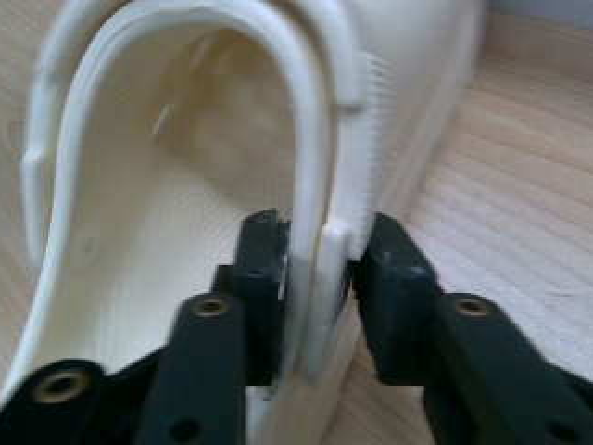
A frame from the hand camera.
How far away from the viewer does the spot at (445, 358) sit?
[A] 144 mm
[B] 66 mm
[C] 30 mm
B

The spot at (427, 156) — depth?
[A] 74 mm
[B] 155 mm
B

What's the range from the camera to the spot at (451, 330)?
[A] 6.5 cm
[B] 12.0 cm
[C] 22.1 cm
A

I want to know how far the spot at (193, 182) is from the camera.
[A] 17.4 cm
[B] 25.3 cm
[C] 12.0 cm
A

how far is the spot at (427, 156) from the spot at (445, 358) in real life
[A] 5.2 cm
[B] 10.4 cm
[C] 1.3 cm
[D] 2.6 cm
B

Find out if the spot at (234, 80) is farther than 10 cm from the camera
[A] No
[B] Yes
B

